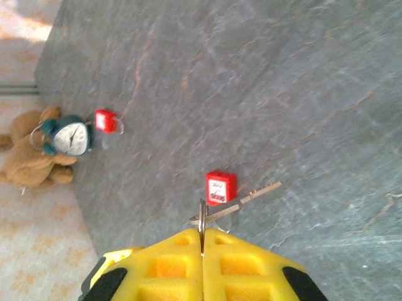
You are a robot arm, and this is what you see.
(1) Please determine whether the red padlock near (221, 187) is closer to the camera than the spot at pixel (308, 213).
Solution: no
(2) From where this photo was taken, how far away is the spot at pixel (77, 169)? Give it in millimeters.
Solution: about 662 millimeters
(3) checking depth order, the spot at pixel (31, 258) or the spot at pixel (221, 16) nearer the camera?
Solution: the spot at pixel (221, 16)
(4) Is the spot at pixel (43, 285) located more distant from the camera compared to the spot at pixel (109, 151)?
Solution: yes
